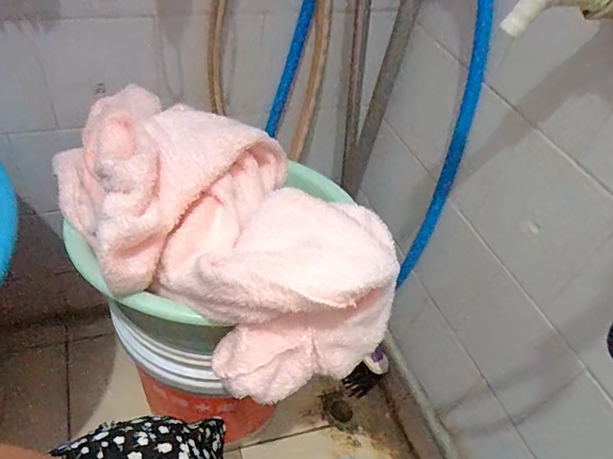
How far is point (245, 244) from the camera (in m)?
0.414
